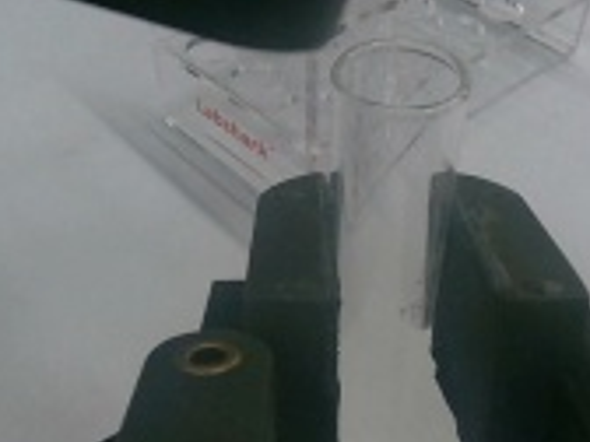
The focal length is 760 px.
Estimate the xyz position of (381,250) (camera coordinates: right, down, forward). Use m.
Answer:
(0.010, 0.004, 0.089)

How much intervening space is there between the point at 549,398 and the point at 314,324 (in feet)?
0.087

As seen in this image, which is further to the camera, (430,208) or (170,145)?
(170,145)

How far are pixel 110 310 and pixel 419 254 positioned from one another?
152 millimetres

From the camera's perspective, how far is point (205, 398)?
6.7cm

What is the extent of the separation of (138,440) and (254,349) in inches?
0.64

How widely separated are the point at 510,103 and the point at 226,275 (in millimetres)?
137

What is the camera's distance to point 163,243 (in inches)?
9.52

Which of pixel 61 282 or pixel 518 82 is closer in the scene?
pixel 61 282

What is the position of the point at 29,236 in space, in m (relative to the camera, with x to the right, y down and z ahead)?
(-0.083, 0.005, 0.244)

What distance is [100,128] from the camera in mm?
285

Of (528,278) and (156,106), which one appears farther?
(156,106)

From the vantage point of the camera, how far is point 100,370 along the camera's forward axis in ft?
0.683

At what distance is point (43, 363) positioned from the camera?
0.210 meters

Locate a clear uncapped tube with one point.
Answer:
(395, 117)

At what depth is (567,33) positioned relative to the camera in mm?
324

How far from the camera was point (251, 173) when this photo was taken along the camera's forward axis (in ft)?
0.845

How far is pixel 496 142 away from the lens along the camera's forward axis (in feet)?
0.911
